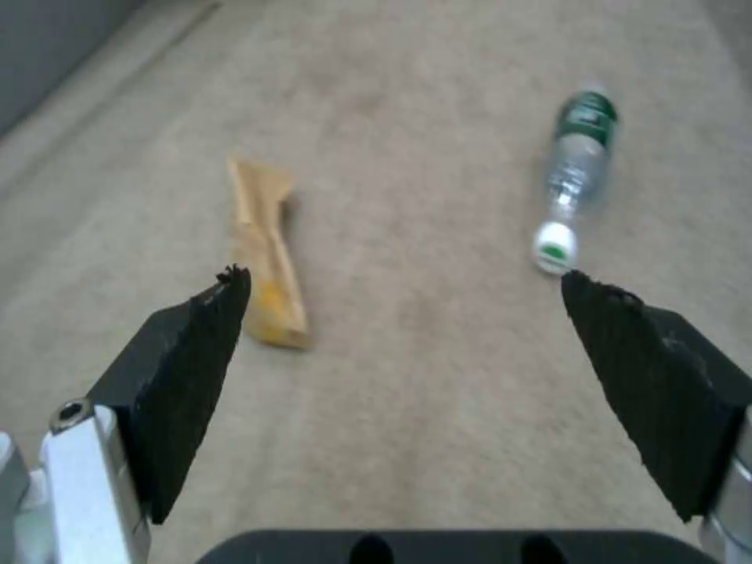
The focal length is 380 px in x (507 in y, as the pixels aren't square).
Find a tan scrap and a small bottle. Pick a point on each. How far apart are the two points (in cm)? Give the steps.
Tan scrap: pixel (262, 251), depth ≈ 34.4 cm
Small bottle: pixel (578, 168), depth ≈ 36.0 cm
Gap in the image plane ≈ 30.2 cm
Depth gap = 36.0 − 34.4 = 1.6 cm
Distance = √(gap in the image plane² + depth gap²) = √(30.2² + 1.6²) = 30.2 cm
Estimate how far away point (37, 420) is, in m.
0.339
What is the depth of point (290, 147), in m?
0.530
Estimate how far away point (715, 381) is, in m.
0.073
